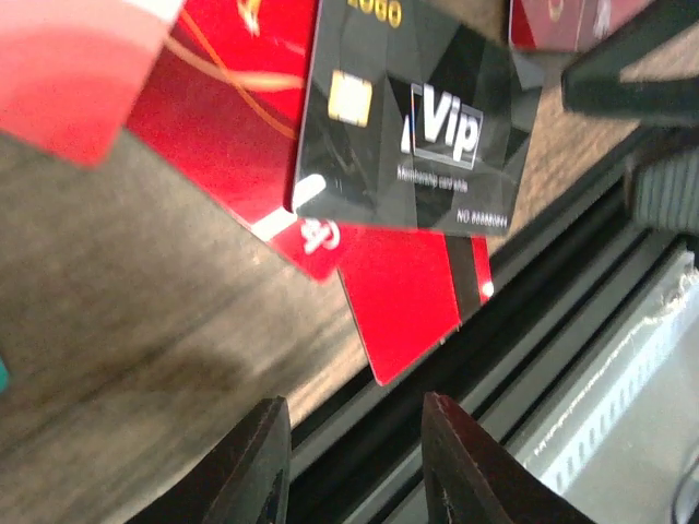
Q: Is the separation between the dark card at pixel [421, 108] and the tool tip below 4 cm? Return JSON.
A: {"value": false}
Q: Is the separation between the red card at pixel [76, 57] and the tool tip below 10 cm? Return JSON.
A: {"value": true}
